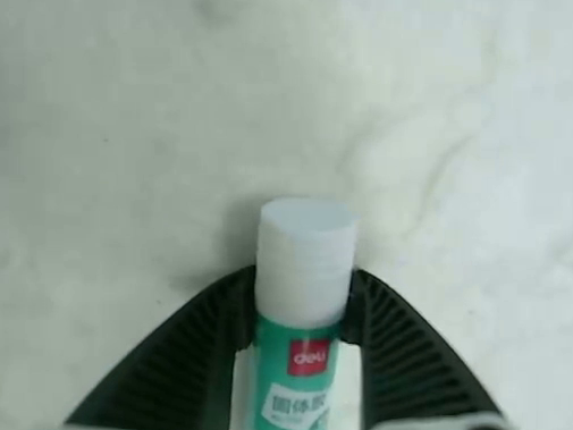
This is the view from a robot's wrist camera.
| estimated 3D distance, the white cap near (305,238) to the glue stick near (300,382) | 36 mm. |
| real distance the spot at (278,386) to the spot at (485,61) | 91 mm. |
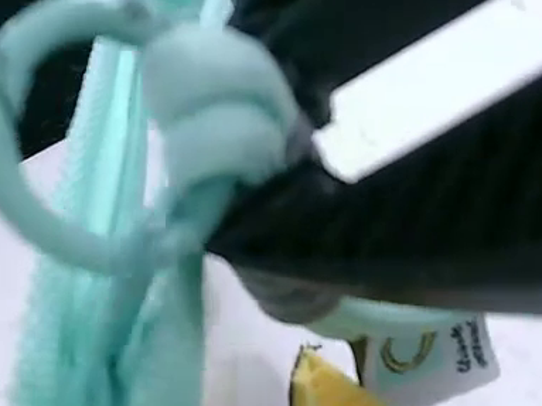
| estimated 3D distance, the spot at (422,246) to the spot at (218,393) | 268 mm. |
| real distance the spot at (306,36) to the spot at (392,239) | 33 mm. |
